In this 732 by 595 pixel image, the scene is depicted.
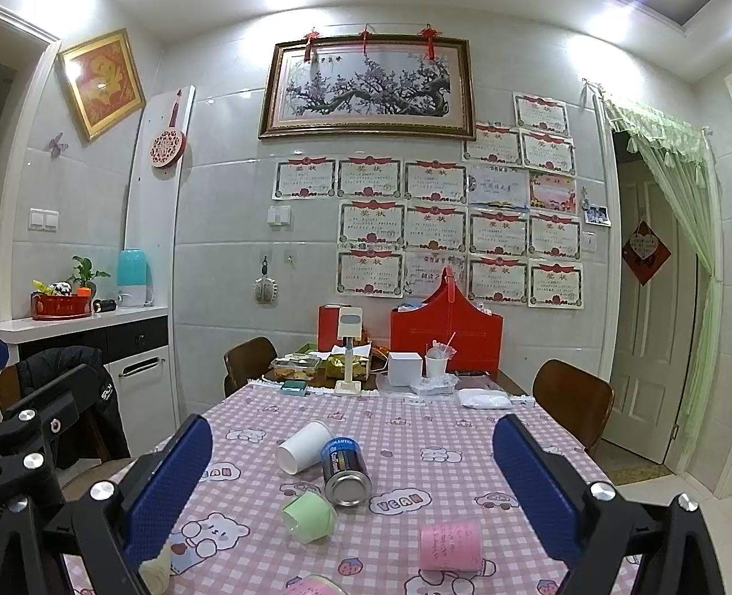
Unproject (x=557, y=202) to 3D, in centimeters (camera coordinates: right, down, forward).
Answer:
(86.2, -43.4, 137.8)

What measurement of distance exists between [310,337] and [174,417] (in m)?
0.868

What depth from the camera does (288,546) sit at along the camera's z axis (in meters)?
0.338

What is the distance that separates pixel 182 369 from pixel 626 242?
2.877m

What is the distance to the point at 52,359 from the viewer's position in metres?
0.734

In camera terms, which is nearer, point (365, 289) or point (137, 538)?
point (137, 538)

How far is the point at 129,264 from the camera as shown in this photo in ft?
4.623

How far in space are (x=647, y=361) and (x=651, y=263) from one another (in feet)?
2.109

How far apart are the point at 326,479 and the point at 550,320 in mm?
1307

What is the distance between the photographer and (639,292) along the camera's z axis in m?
1.853

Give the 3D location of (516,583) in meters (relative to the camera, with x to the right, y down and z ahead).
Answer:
(0.174, 0.313, 0.267)

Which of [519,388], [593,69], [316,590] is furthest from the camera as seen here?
[593,69]

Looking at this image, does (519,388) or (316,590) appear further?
(519,388)

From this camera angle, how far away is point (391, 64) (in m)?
1.406

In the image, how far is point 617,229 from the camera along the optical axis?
1348 mm

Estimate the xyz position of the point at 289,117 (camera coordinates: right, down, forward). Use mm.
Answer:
(-344, -846, 1467)

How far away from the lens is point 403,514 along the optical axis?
423mm

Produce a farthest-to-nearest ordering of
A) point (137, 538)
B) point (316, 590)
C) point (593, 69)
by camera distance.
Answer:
point (593, 69), point (316, 590), point (137, 538)

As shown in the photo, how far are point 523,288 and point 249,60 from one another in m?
1.772

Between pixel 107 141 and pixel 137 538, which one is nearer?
pixel 137 538

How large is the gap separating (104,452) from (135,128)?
5.520 ft

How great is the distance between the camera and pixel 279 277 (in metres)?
1.512

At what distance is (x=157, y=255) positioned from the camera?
5.059 feet
